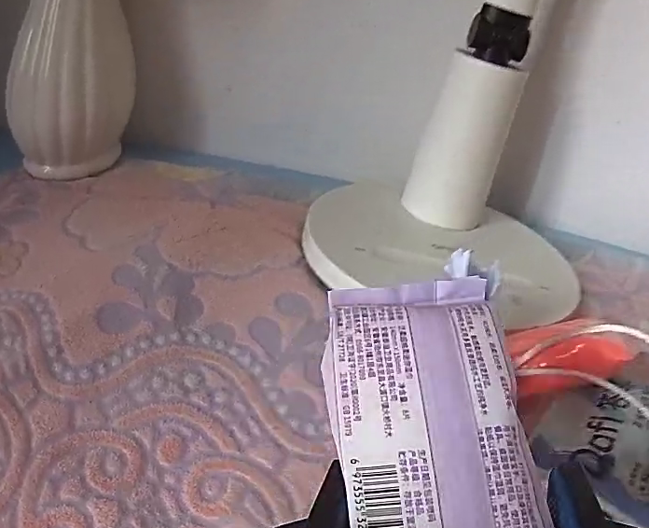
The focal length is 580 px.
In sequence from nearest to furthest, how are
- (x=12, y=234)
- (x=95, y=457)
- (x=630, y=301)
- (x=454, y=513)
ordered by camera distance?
(x=454, y=513)
(x=95, y=457)
(x=12, y=234)
(x=630, y=301)

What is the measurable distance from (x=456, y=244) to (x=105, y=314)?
185 mm

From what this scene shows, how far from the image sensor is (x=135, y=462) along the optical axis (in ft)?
0.60

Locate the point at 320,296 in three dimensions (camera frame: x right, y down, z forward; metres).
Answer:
(-0.002, 0.015, 0.271)

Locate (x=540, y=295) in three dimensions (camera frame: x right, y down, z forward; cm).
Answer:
(11.0, 1.5, 27.9)

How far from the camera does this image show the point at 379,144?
392 millimetres

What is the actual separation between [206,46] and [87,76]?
89 mm

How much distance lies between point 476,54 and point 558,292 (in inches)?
5.38

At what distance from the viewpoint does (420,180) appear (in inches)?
12.78

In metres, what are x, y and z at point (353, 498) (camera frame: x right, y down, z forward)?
(0.004, 0.044, 0.101)

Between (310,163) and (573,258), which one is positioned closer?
(573,258)

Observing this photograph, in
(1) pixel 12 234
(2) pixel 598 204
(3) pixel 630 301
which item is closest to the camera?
(1) pixel 12 234

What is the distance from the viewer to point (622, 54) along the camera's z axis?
1.072 ft

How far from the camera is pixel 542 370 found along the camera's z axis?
202 millimetres

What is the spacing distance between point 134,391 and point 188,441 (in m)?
0.03

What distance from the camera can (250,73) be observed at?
380mm

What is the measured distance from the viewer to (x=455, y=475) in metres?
0.10

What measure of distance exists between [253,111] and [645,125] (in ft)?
0.90

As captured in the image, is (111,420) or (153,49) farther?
(153,49)

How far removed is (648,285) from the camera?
0.34m

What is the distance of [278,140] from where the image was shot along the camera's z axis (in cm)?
40.4
